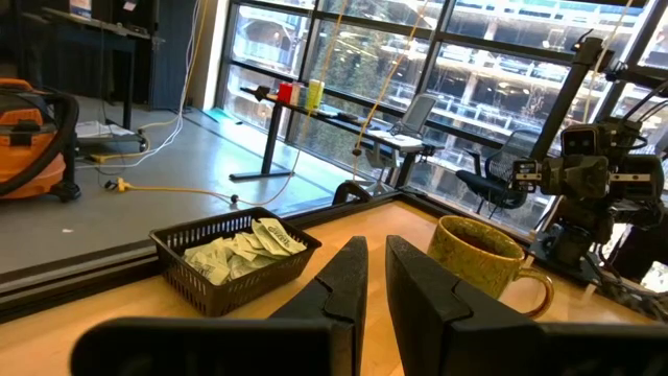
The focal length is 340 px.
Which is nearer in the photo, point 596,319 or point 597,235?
point 596,319

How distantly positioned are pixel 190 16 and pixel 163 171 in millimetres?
2390

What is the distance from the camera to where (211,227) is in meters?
0.397

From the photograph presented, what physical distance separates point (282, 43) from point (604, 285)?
4.340 meters

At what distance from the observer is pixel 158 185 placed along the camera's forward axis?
250.6 cm

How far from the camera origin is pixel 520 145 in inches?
118.86

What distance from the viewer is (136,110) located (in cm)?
400.9

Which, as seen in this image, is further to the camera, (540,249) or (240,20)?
(240,20)

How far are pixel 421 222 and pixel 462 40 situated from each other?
3.144 meters

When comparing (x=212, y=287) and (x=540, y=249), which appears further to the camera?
(x=540, y=249)

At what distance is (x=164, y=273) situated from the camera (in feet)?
1.114

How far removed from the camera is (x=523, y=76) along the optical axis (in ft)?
10.129

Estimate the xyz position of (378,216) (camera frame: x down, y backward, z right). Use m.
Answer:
(0.051, -0.691, 0.084)

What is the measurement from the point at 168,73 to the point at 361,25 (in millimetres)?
2385

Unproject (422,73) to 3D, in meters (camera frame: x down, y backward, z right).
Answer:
(-1.214, -3.469, 0.875)

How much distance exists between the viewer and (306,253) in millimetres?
391

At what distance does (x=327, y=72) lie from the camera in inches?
156.24

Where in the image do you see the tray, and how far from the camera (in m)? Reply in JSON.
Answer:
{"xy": [214, 292], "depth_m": 0.296}
